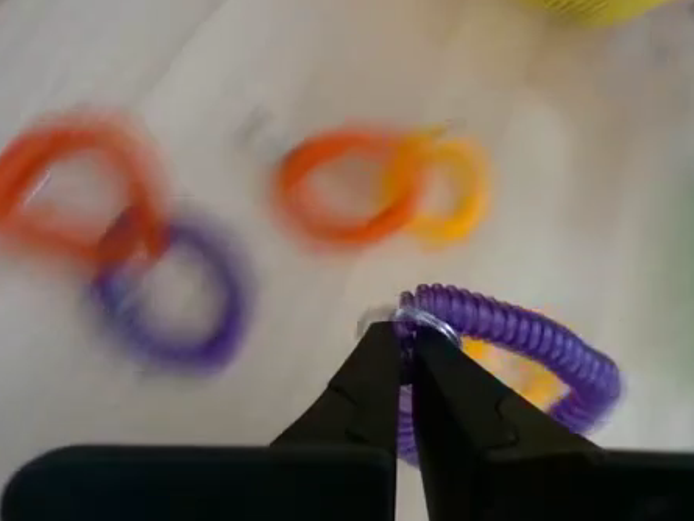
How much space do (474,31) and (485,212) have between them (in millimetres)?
95

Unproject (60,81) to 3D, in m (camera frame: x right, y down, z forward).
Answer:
(-0.084, -0.052, 0.146)

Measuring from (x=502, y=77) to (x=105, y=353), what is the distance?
0.212 m

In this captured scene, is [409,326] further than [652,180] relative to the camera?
No

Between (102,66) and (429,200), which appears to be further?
(429,200)

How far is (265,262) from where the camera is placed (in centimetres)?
16.4

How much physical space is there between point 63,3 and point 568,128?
0.229 meters

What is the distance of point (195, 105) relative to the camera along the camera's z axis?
0.165 meters

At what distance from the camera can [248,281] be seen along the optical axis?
6.30 inches

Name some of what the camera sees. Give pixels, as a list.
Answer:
- purple ring [520,343]

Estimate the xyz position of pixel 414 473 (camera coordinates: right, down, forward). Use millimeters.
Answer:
(23, 73, 173)

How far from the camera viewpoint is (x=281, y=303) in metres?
0.164

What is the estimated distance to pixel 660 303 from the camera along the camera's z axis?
0.867ft

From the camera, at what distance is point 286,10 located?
19.2cm

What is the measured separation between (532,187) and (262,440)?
0.166m

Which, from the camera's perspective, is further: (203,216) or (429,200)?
(429,200)

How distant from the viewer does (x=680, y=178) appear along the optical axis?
30.5 cm

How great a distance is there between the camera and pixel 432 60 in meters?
0.225
